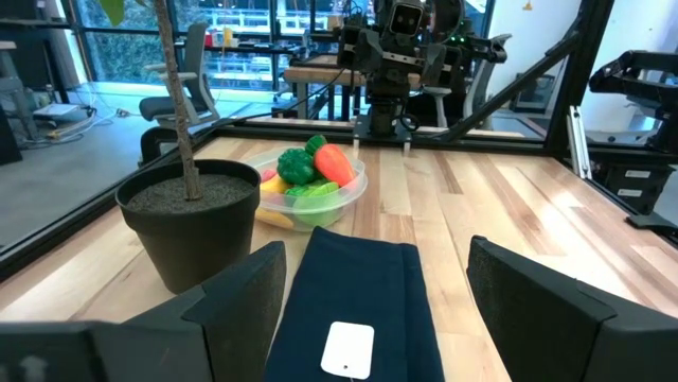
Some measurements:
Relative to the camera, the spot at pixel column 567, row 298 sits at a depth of 0.066 m.
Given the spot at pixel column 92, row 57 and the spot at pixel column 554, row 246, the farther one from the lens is the spot at pixel column 92, row 57.
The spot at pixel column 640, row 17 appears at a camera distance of 3.619 m.
